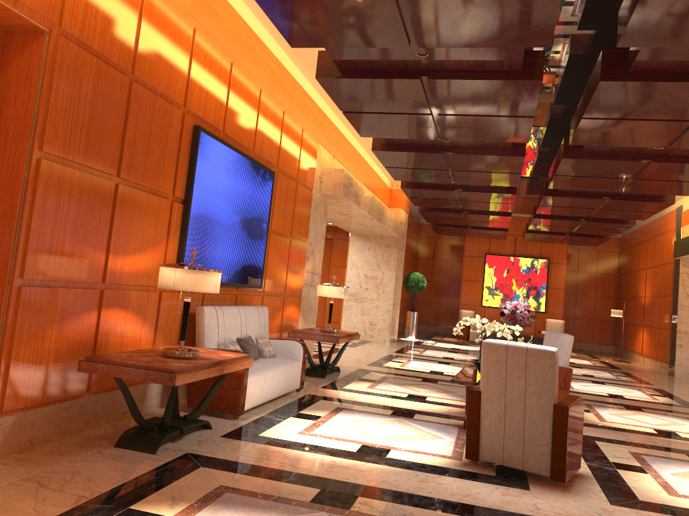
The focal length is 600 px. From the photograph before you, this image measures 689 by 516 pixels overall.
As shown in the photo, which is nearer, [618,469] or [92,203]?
[92,203]

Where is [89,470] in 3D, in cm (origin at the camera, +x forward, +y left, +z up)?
(354, 152, -141)

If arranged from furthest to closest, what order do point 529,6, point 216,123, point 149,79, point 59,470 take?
point 216,123, point 149,79, point 529,6, point 59,470

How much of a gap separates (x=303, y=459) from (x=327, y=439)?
2.20 ft

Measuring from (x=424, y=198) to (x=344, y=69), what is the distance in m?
6.90

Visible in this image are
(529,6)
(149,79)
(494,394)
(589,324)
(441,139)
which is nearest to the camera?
(529,6)

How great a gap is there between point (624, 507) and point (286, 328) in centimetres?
527

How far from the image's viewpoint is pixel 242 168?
254 inches

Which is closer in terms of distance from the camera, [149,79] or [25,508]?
[25,508]

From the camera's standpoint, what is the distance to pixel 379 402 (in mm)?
6703

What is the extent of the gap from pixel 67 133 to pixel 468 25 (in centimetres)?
294

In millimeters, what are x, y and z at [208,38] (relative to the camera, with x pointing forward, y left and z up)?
(5665, 1295, 1861)

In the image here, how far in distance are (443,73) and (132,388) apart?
12.9 feet

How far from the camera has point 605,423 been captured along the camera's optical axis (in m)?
6.84

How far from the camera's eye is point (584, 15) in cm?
591

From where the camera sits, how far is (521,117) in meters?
6.51

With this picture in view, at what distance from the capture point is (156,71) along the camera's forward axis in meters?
4.84

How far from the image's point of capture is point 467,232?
693 inches

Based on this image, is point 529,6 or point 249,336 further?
point 249,336

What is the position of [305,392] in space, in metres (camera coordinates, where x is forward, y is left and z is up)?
(6.87, 0.45, -1.83)

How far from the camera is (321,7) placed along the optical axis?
4.42 meters

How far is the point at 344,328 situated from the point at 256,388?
1020cm

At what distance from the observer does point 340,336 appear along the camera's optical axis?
8000mm
